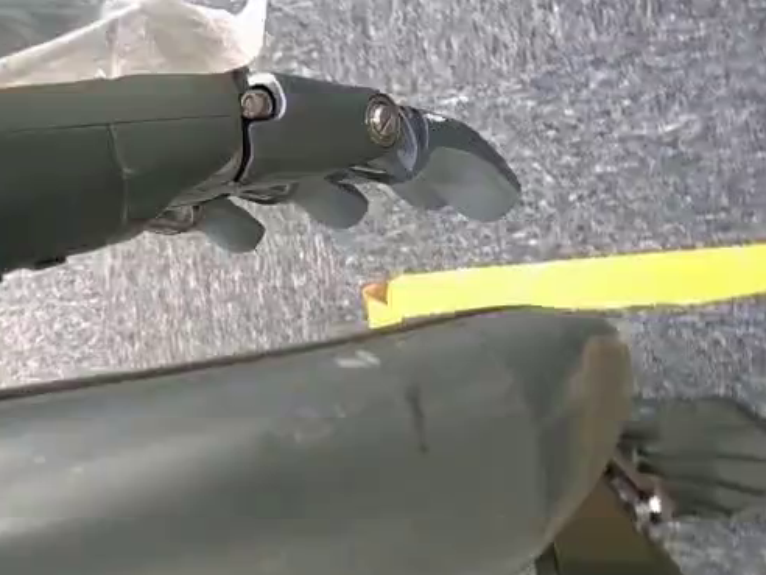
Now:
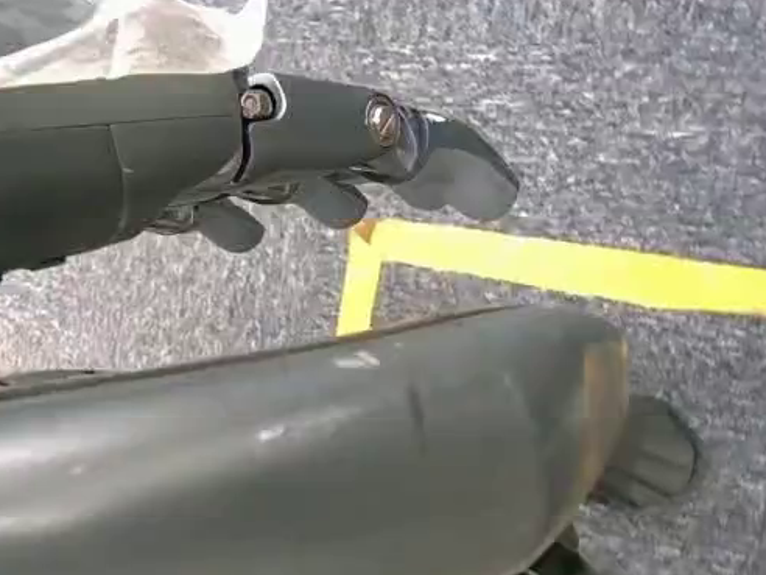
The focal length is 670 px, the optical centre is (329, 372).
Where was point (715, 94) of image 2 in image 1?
[697, 80]
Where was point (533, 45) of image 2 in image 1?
[501, 78]
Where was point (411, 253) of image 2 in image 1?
[429, 305]
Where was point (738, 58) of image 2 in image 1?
[710, 40]
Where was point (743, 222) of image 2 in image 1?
[761, 197]
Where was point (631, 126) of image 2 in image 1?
[619, 132]
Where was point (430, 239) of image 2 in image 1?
[446, 284]
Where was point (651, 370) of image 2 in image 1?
[706, 367]
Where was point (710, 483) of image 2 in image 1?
out of view
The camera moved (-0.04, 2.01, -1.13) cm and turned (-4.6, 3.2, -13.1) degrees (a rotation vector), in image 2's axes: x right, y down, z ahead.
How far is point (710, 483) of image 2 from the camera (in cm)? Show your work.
In image 1: out of view, so can't triangulate
Estimated depth ≈ 54.9 cm
